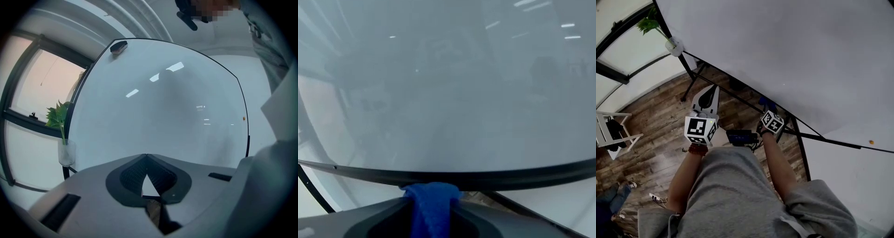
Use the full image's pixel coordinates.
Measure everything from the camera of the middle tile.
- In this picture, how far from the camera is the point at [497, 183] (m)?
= 0.095
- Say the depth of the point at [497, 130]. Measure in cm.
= 9.0
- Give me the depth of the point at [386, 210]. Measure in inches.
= 2.3
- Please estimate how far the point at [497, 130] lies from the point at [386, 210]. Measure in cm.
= 10.1
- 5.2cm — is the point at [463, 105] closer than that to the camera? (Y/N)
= N
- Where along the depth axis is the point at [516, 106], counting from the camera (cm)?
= 8.3
